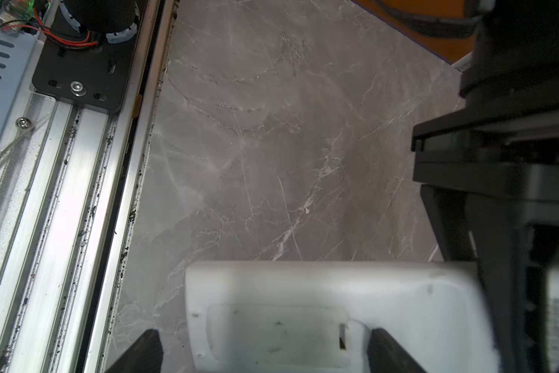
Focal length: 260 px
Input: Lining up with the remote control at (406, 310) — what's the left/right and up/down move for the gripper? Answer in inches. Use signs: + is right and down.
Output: [2.1, -0.3]
